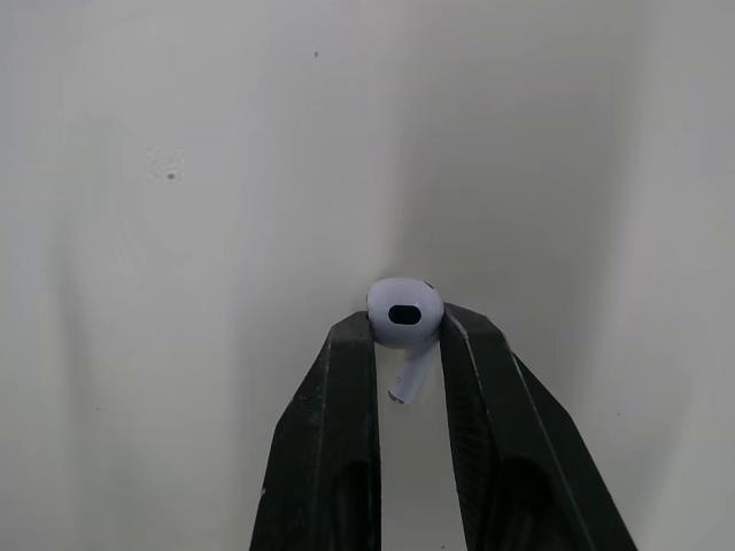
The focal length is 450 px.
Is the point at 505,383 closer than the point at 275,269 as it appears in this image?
Yes

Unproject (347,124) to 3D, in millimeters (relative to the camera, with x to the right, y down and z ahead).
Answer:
(-5, -32, 92)

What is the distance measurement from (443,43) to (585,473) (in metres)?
0.080

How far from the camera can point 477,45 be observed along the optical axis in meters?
0.088

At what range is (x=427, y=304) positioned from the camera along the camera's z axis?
9.0 cm

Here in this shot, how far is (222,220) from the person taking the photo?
0.098m

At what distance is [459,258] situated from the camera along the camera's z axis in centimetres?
10.1

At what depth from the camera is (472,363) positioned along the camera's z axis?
72 millimetres

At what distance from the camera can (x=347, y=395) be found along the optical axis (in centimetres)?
6.8

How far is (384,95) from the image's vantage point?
0.090 metres

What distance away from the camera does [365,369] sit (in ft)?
0.236

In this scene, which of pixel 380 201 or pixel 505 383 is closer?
pixel 505 383

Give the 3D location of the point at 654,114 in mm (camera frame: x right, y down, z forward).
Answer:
(59, -34, 92)

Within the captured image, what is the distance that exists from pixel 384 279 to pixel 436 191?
0.89 inches

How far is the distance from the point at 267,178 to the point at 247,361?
0.143ft

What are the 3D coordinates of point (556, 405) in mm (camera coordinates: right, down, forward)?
(28, 19, 67)

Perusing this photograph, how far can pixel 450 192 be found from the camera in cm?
9.6

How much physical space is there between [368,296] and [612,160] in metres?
0.060

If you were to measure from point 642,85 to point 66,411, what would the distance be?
155mm

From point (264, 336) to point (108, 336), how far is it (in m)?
0.038
